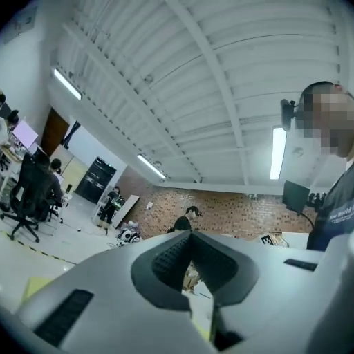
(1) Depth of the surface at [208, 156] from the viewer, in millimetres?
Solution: about 2505 mm
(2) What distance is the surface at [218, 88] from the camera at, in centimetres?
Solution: about 116.8 cm
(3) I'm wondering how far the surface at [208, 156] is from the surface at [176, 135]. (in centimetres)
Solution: about 92.5 cm
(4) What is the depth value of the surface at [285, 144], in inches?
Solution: about 37.4 in
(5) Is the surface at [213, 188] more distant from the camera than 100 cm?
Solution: yes
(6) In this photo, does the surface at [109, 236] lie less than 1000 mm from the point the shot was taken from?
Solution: no
